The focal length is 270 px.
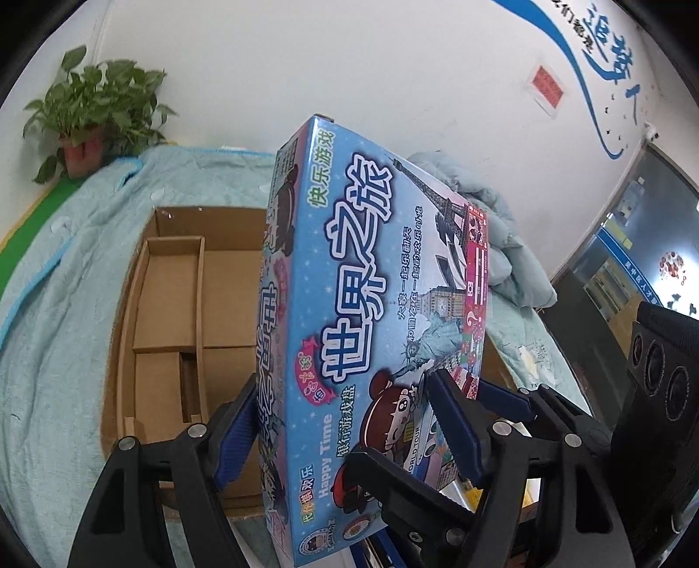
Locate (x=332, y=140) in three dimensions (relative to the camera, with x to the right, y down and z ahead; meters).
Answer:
(-0.006, -0.054, 0.078)

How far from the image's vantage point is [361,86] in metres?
0.604

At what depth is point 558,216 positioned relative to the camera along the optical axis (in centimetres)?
134.2

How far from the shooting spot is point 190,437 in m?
0.067

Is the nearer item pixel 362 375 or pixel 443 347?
pixel 362 375

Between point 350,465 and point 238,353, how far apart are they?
0.219 m

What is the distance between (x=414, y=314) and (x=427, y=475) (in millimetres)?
93

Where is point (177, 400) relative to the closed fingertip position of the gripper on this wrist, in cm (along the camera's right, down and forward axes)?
(-15.0, 5.1, 5.8)

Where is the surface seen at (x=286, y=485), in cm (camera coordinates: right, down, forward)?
(-2.1, 6.2, 7.4)

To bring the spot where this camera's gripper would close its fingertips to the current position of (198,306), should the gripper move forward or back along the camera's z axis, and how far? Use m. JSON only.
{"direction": "forward", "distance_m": 0.108}

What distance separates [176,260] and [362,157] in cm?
27.3

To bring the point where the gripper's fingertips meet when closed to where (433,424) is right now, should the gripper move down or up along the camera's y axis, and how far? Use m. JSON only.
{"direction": "down", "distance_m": 0.025}

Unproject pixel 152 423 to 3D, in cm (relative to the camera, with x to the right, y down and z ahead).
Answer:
(-16.6, 10.2, 16.5)

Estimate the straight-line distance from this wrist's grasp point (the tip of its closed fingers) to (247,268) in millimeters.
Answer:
283

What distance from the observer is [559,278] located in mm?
1976

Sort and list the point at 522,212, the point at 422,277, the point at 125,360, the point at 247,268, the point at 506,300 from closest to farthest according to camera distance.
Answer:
the point at 422,277 → the point at 125,360 → the point at 247,268 → the point at 506,300 → the point at 522,212

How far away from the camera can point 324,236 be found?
0.258 feet

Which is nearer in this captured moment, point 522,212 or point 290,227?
point 290,227

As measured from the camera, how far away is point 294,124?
65.1 centimetres

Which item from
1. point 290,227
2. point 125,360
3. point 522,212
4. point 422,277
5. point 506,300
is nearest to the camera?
point 290,227

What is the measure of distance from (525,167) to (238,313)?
1.369 m

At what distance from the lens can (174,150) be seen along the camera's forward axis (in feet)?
1.619

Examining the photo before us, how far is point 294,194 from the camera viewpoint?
0.245 ft

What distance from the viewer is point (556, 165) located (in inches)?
39.26

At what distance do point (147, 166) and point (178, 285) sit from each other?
40.3cm

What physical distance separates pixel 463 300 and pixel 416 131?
0.877 metres

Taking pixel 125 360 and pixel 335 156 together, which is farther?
pixel 125 360
